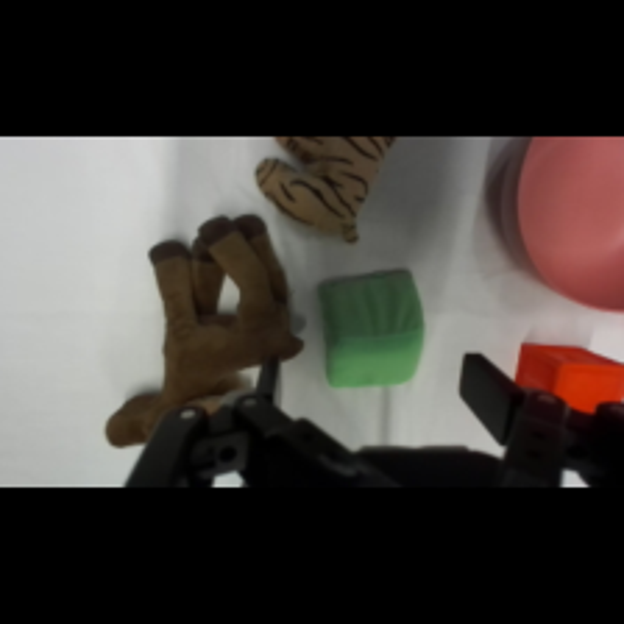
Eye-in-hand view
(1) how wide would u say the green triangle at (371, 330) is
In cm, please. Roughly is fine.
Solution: 8 cm
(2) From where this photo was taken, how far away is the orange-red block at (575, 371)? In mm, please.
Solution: 272 mm
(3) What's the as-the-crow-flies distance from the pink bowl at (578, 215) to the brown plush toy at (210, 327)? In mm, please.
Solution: 321 mm
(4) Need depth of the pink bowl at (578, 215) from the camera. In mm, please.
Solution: 286 mm
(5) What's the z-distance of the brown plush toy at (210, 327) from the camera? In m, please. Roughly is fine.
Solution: 0.27 m
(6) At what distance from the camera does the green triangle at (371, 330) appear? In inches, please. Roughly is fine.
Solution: 11 in
